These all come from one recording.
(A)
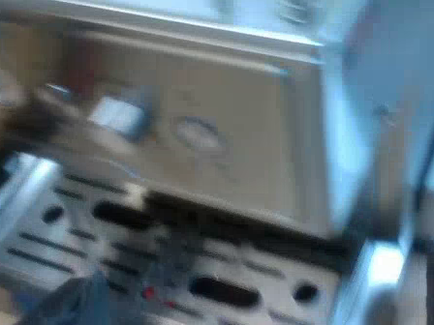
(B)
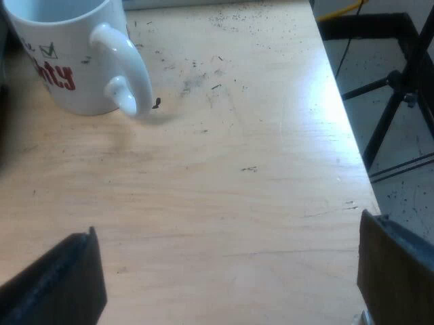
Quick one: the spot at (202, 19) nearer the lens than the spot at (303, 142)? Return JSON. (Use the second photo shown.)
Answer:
{"value": false}
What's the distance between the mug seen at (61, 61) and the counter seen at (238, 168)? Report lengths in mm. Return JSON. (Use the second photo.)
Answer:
{"value_mm": 152}
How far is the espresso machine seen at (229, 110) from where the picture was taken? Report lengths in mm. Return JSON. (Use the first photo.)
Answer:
{"value_mm": 198}
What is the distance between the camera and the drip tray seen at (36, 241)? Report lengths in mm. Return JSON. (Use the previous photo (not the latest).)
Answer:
{"value_mm": 480}
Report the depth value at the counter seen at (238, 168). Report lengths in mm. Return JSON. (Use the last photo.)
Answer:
{"value_mm": 324}
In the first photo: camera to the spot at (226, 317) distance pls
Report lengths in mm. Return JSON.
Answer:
{"value_mm": 404}
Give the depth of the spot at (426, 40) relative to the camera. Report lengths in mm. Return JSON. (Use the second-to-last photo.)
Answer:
{"value_mm": 319}
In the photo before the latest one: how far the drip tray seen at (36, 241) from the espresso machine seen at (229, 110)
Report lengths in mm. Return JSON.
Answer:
{"value_mm": 328}
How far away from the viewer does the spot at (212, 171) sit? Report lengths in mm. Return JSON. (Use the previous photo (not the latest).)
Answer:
{"value_mm": 230}
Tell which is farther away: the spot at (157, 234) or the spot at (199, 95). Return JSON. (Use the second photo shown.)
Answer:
{"value": "spot at (199, 95)"}
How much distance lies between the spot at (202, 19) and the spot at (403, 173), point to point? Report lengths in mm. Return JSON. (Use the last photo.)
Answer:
{"value_mm": 968}
